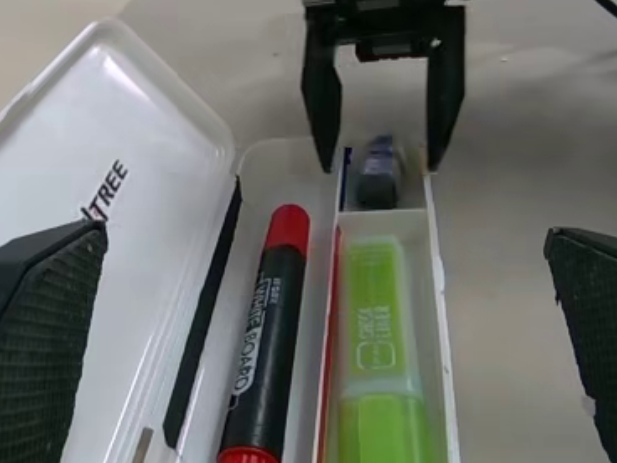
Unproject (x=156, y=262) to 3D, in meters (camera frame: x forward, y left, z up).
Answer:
(0.262, 0.060, -0.012)

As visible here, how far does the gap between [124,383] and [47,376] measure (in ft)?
0.513

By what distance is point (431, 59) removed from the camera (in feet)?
0.933

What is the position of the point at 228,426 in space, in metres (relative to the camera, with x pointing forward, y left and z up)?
(0.204, 0.024, -0.060)

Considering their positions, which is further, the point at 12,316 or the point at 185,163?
the point at 185,163

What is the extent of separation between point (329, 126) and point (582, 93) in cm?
14.6

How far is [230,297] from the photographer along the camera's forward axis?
0.853 ft

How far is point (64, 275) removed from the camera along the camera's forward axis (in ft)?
0.275

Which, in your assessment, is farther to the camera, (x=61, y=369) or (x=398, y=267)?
(x=398, y=267)

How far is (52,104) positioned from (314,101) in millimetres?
112

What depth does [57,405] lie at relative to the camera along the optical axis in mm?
80

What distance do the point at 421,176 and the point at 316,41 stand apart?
0.255ft

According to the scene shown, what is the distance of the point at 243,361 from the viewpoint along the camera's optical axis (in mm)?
222

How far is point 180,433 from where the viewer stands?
0.704 feet

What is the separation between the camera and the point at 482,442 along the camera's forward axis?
20.1cm

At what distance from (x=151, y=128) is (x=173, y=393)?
0.126 meters

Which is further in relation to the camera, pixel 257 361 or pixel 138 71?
pixel 138 71

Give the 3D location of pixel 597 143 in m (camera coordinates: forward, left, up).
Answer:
(0.314, -0.136, 0.042)

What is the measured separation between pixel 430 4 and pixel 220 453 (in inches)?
7.76

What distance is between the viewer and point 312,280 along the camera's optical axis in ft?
0.856

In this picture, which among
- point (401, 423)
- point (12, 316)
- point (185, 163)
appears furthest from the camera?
point (185, 163)

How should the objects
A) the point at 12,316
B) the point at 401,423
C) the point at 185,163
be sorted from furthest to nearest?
the point at 185,163 > the point at 401,423 > the point at 12,316

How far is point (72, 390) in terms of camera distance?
87 millimetres
